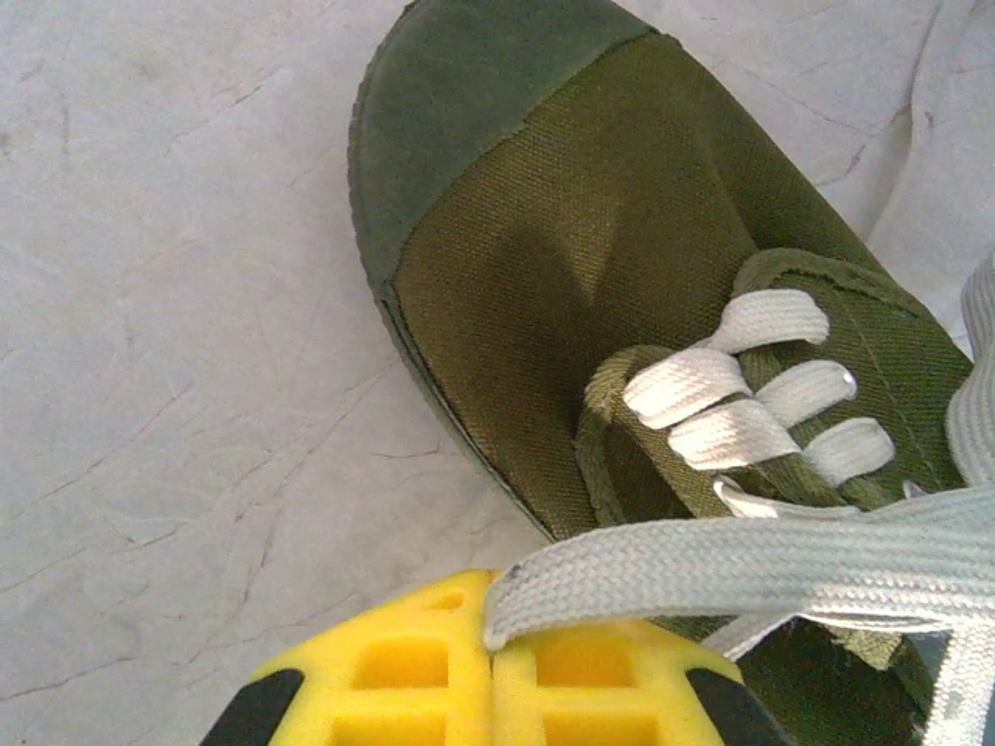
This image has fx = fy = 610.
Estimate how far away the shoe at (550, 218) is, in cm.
12.0
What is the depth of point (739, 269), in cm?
11.7
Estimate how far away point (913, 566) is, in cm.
6.5
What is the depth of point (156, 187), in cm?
15.6
